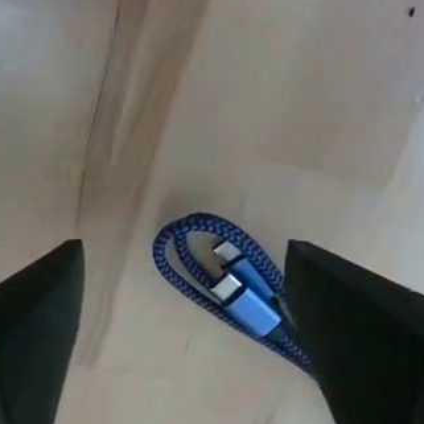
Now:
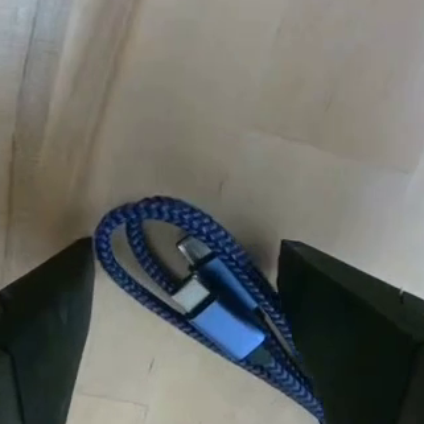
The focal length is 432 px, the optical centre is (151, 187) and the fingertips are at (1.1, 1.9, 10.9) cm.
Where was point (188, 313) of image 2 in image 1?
[223, 302]
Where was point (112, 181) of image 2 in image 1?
[162, 201]
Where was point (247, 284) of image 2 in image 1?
[268, 278]
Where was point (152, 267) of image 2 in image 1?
[193, 267]
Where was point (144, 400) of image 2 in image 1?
[179, 375]
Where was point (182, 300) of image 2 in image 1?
[219, 292]
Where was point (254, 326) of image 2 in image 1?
[273, 311]
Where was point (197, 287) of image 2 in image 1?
[230, 282]
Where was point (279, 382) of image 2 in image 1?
[290, 353]
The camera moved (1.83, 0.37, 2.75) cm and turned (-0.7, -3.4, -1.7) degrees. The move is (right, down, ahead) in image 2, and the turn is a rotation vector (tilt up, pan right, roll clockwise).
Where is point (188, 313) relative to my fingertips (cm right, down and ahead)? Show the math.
Same point in image 1: (223, 302)
Lens distortion: small
Without the rotation = (223, 302) rotated by (0.7, 3.4, 1.7) degrees = (246, 300)
Disparity in x = 246 - 188 = 58 px
Pixels from centre = 246 - 151 = 95 px
Depth = (focal length * move right - pixels from centre * move ahead) / disparity = (432 * 1.83 - 95 * 2.75) / 58 = (790.56 - 261.25) / 58 = 529.31 / 58 = 9.1 cm
Right of the camera = (x - centre x) * depth / focal length = (188 - 151) * 9.1 / 432 = 0.8 cm
Down from the camera = (y - centre y) * depth / focal length = (313 - 187) * 9.1 / 432 = 2.7 cm
From the fingertips = (right, down, depth) - fingertips = (0.8, 2.7, 9.1) - (1.1, 1.9, 10.9) = (-0.3, 0.8, -1.8) cm
Would closing now pinch that exact spot? yes
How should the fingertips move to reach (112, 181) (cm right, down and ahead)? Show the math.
Same point in image 1: (162, 201)
Lens distortion: small
Without the rotation = (162, 201) rotated by (0.7, 3.4, 1.7) degrees = (187, 196)
Disparity in x = 187 - 112 = 75 px
Pixels from centre = 187 - 151 = 36 px
Depth = (focal length * move right - pixels from centre * move ahead) / disparity = (432 * 1.83 - 36 * 2.75) / 75 = (790.56 - 99) / 75 = 691.56 / 75 = 9.2 cm
Right of the camera = (x - centre x) * depth / focal length = (112 - 151) * 9.2 / 432 = -0.8 cm
Down from the camera = (y - centre y) * depth / focal length = (181 - 187) * 9.2 / 432 = -0.1 cm
From the fingertips = (right, down, depth) - fingertips = (-0.8, -0.1, 9.2) - (1.1, 1.9, 10.9) = (-1.9, -2.0, -1.7) cm
Would closing now pinch that exact spot? no
